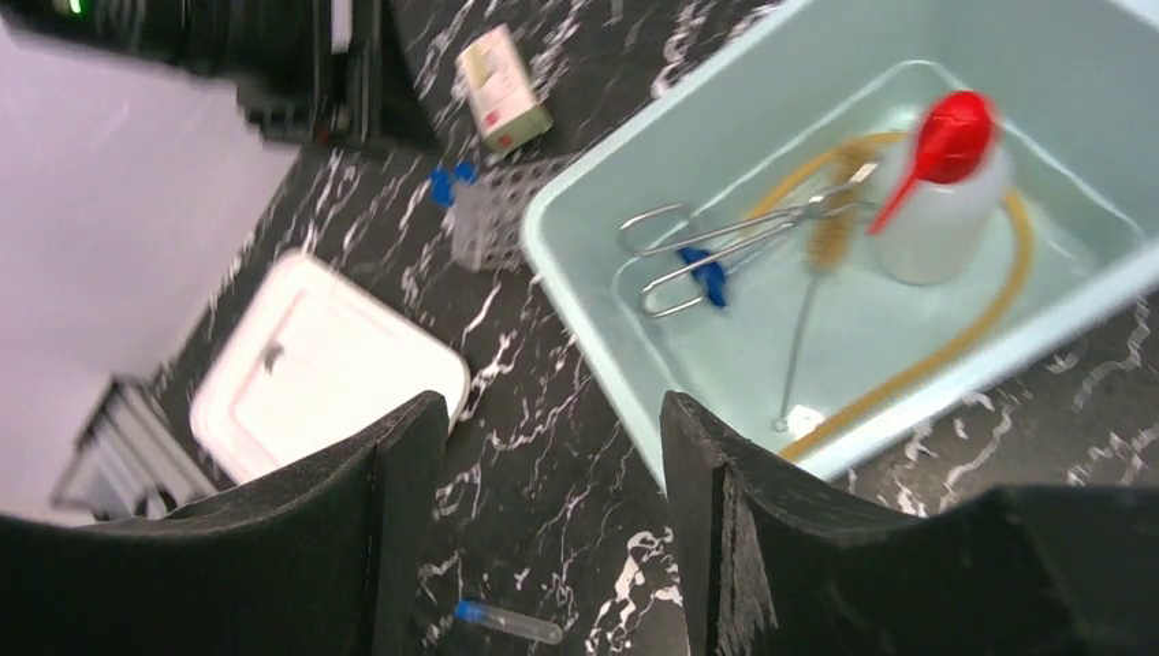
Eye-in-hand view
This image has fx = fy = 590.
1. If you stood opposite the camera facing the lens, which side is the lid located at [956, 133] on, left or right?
Left
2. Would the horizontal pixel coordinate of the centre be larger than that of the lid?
No
